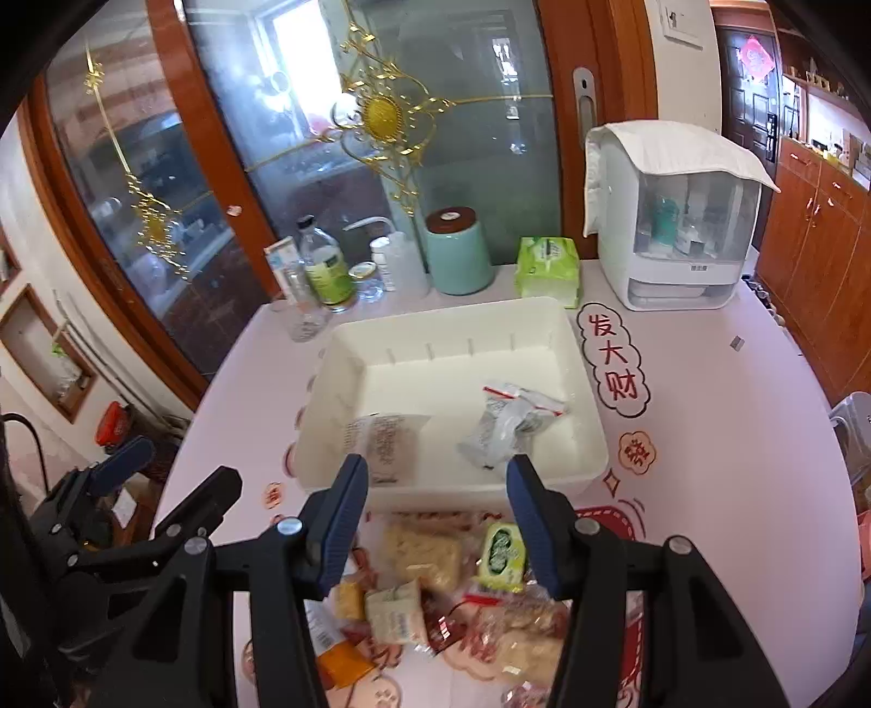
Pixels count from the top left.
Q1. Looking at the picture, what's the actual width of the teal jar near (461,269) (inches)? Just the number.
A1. 4.0

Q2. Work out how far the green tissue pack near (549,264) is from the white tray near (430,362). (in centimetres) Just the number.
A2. 23.3

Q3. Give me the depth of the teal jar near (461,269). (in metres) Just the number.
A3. 0.527

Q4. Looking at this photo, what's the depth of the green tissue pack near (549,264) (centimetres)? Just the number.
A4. 46.5

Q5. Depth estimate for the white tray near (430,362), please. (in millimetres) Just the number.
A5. 475

